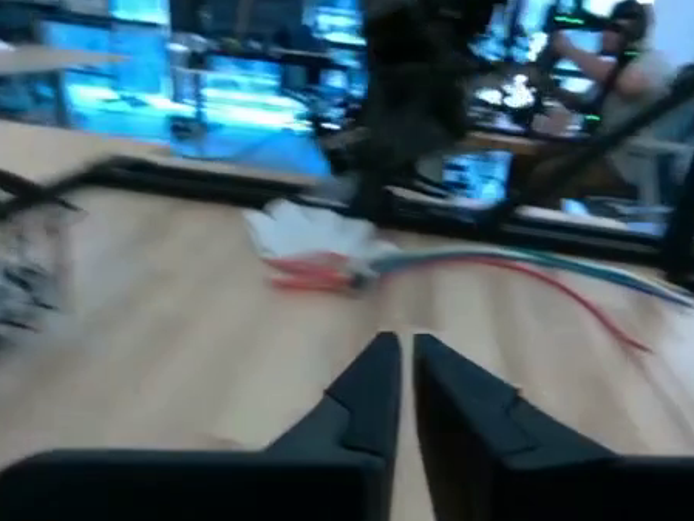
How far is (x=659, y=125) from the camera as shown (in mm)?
530

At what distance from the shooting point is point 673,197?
56.1 cm

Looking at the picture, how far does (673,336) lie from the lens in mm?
441

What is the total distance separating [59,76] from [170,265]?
11.957 feet

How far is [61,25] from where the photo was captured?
12.659ft

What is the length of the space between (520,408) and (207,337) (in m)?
0.333

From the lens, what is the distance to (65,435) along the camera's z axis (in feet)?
0.908

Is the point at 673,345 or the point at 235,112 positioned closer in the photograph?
the point at 673,345

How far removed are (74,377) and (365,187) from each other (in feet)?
1.270

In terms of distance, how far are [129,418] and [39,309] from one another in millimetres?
146

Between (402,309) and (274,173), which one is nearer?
(402,309)

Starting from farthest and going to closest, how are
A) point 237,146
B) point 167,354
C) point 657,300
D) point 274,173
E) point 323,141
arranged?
point 237,146 > point 274,173 > point 657,300 > point 323,141 > point 167,354

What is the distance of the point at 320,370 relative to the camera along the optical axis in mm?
350

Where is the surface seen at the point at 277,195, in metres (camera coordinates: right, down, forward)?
(-0.089, -0.084, 0.653)

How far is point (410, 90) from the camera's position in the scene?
1.166 feet

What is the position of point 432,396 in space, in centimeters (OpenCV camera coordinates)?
(1.5, 2.3, 8.5)

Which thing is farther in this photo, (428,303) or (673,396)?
(428,303)

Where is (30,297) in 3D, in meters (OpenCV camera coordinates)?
(-0.217, 0.026, 0.346)

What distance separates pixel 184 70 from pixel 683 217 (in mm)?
4151

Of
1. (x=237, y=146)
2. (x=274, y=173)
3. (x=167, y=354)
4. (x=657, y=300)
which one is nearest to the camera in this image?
(x=167, y=354)

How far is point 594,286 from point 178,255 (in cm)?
43.1

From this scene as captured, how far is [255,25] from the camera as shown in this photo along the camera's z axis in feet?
12.718

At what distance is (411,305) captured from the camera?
17.66 inches
